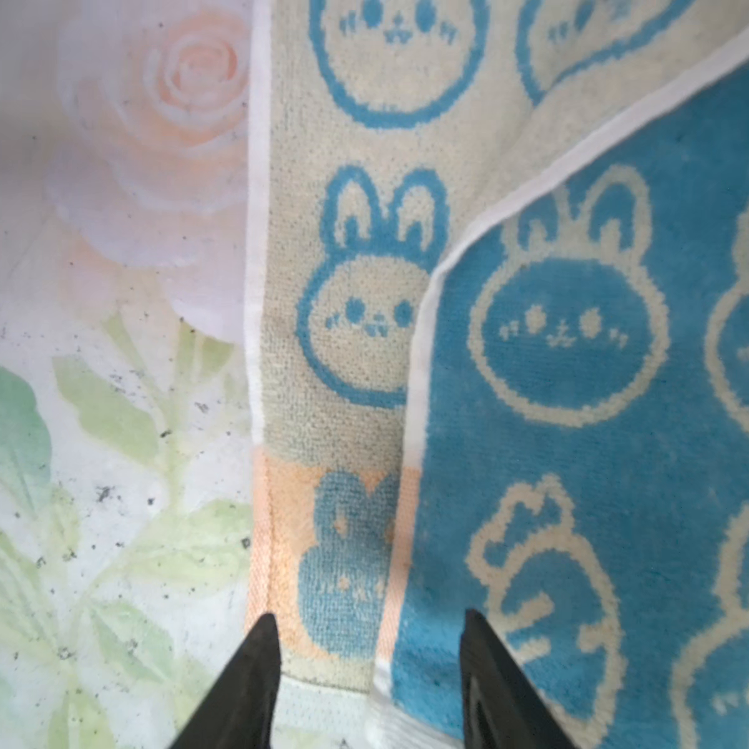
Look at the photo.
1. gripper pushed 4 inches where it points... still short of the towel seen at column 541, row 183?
nope
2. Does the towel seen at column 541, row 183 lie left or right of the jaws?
Looks like right.
